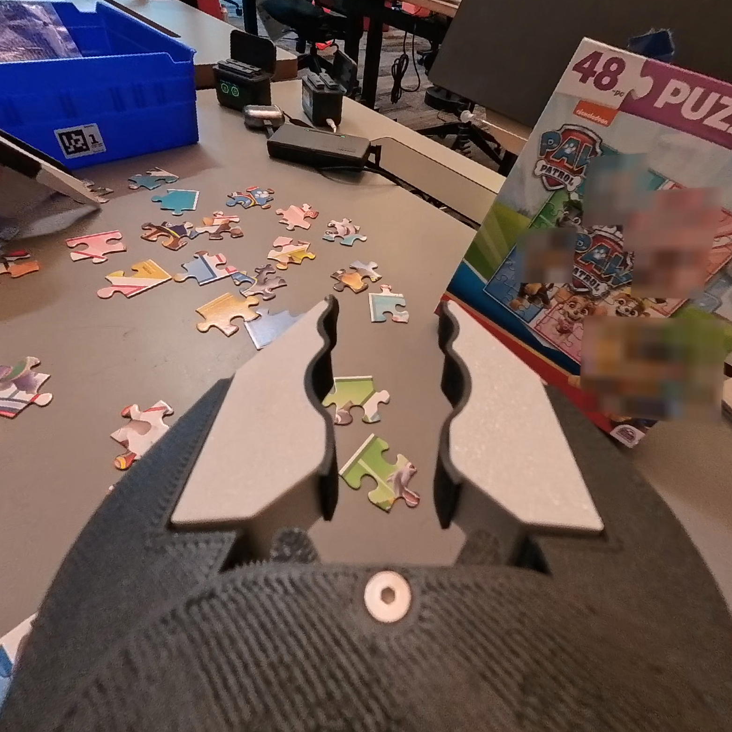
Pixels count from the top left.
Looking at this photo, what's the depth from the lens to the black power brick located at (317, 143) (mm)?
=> 482 millimeters
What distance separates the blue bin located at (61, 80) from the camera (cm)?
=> 35.6 centimeters
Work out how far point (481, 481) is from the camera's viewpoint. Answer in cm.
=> 7.0 centimeters
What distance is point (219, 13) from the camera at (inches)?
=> 118.5 inches
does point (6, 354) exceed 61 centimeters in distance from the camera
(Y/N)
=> N
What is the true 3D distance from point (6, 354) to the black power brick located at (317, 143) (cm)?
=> 39.8 centimeters
